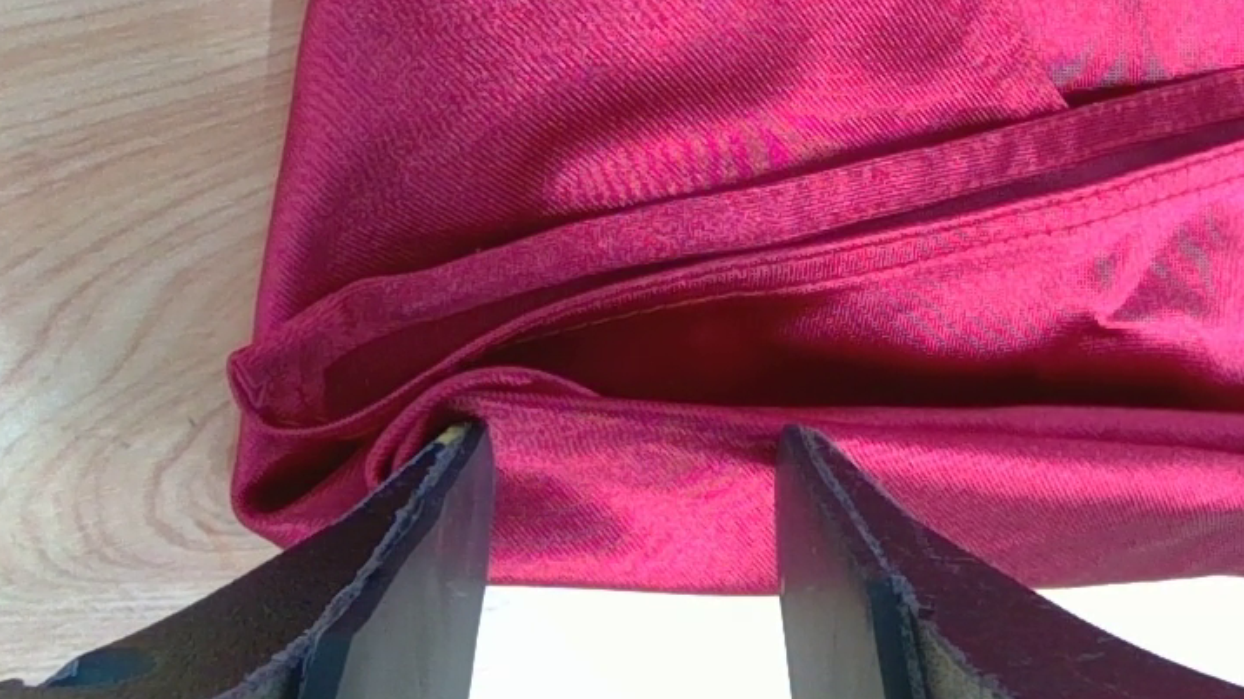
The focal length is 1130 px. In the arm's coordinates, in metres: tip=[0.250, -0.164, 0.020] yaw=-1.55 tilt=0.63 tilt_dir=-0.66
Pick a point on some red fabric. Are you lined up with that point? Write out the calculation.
Red fabric: at (1004, 73)
Going straight down, the gripper lands at: (628, 453)
Error right in the picture ≈ 0.063 m
Error up in the picture ≈ 0.045 m
Picture right, in the arm's axes = (cos(yaw), sin(yaw)) = (cos(-1.55), sin(-1.55)) = (0.021, -1.000)
Picture up, in the arm's axes = (-sin(yaw), cos(yaw)) = (1.000, 0.021)
Move = error right × picture right + error up × picture up = 0.063 × (0.021, -1.000) + 0.045 × (1.000, 0.021) = (0.046, -0.062) m
New position = tip + move = (0.250, -0.164) + (0.046, -0.062) = (0.296, -0.226) m
Distance to move = √(0.046² + (-0.062)²) = 0.077 m
Lined up (within 0.02 m)? 0.077 ≥ 0.02, so no
